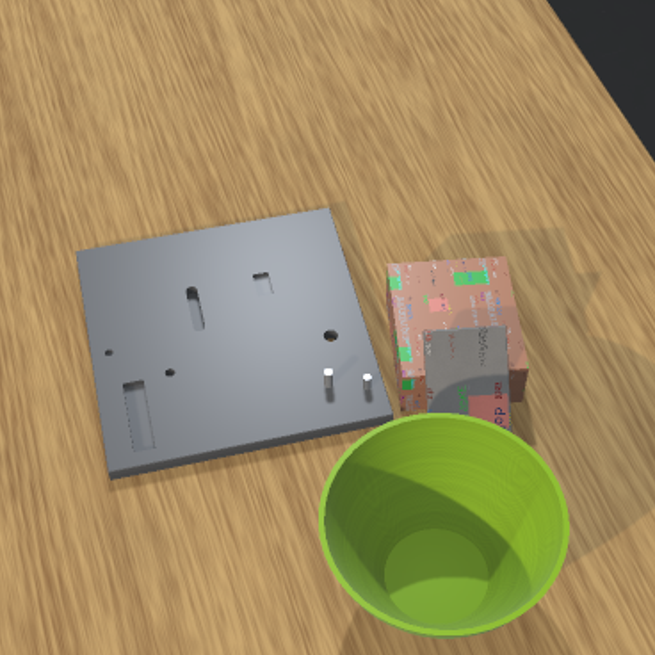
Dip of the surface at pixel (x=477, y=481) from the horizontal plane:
63 degrees
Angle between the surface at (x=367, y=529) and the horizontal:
61 degrees
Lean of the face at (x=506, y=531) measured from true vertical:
29 degrees
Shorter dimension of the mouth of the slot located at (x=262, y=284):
1.0 centimetres
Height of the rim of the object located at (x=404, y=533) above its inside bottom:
6.7 centimetres
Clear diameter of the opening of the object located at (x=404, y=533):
12.3 centimetres
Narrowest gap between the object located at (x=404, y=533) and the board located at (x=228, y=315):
6.2 centimetres
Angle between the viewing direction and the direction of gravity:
37 degrees
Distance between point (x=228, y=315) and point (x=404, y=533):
18.7 centimetres
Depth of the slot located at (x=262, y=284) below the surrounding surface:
0.3 centimetres
